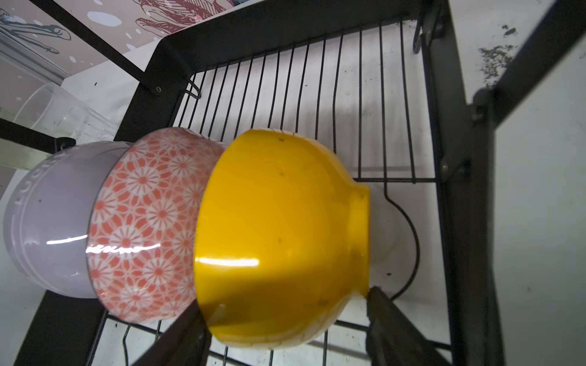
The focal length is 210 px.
Input: Measuring sideways from the pink-patterned bowl seen at x=139, y=250, which edge of the frame, right or left, could a ruler reach only in the longest distance?
Output: Right.
Input: Would rotating the camera to the left push the pink-patterned bowl seen at x=139, y=250 further from the centre of view?
Output: No.
